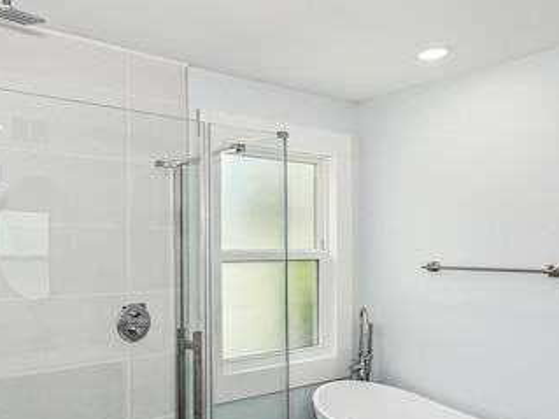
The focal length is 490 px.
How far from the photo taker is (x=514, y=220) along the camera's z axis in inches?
105

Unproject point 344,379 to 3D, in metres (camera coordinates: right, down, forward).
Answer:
(0.39, 1.08, 3.09)

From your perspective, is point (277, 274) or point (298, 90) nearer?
point (277, 274)

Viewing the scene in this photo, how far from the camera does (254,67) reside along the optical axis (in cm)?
261

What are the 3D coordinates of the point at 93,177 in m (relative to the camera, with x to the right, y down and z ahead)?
(-0.72, -0.12, 1.81)

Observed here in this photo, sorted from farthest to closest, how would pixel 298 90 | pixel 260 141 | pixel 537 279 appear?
pixel 298 90, pixel 537 279, pixel 260 141

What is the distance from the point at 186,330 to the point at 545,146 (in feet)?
6.27

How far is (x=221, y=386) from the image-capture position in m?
1.99

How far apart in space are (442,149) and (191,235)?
1.63 m

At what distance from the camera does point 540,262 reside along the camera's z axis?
8.40 ft

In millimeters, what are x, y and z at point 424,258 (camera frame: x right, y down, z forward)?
(819, 301, 2994)

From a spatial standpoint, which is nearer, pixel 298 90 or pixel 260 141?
pixel 260 141

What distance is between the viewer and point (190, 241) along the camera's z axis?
2035 mm

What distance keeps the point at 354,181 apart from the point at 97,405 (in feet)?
7.15

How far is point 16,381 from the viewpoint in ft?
5.22

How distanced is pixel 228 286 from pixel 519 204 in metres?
1.55

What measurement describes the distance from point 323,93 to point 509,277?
1.47m

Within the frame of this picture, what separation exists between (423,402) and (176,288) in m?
1.59

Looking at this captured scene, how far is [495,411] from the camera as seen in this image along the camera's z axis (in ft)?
8.58

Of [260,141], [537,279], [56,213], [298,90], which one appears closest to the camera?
[56,213]

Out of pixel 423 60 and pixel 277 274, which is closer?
pixel 277 274

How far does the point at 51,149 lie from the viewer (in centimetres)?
170

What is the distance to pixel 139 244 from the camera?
6.38ft
